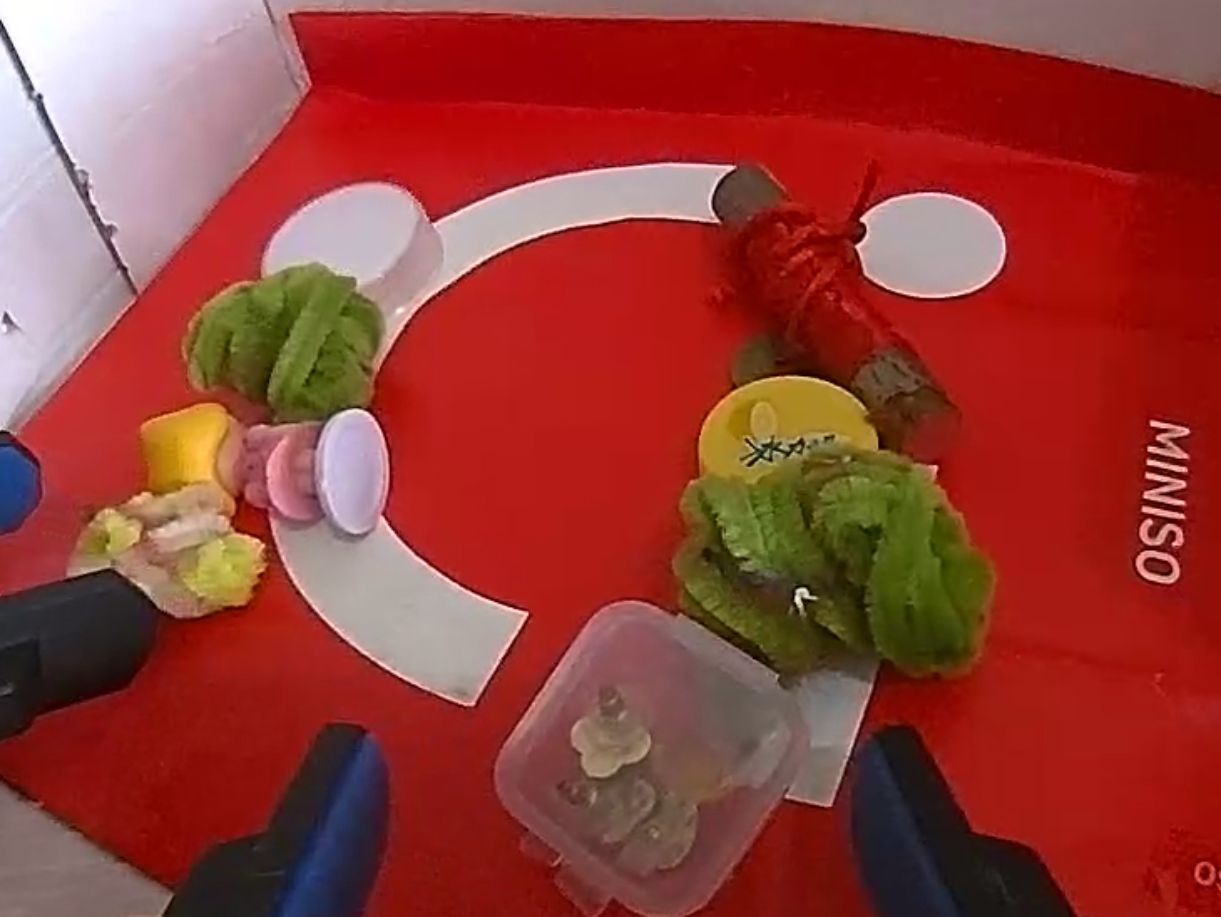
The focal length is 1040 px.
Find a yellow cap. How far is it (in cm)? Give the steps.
Pixel: (771, 419)
Opposite edges: (698, 445), (860, 401)
Size in the image = sqrt((860 - 698)^2 + (445 - 401)^2) = 168 px
True size: about 2.7 cm
Distance = focal length * true size / size in the image = 1040 * 2.7 / 168 = 16.7 cm
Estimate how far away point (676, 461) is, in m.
0.18
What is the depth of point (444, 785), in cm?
14.5
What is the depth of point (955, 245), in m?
0.20
